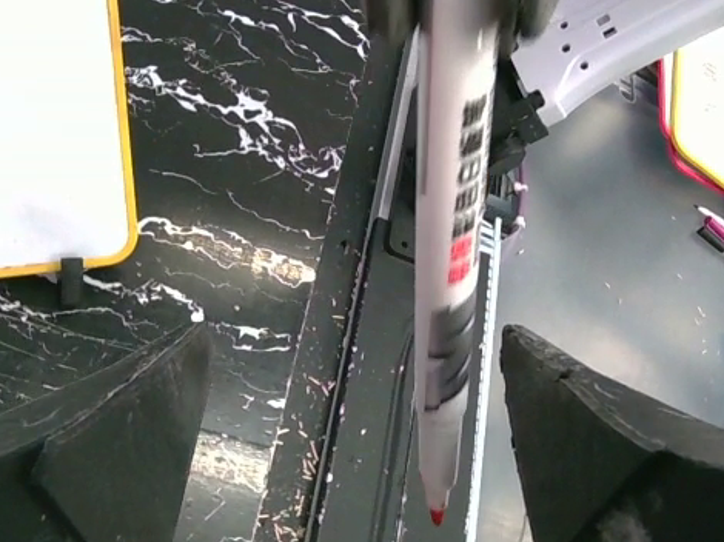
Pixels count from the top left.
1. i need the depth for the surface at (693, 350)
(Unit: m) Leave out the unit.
0.646
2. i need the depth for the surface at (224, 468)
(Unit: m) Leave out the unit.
0.408
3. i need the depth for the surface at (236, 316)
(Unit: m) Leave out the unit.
0.450
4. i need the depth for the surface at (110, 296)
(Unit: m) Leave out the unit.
0.416
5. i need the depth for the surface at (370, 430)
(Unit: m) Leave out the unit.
0.461
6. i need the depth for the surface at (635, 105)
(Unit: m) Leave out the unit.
0.759
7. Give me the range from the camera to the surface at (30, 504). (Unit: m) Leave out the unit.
0.066
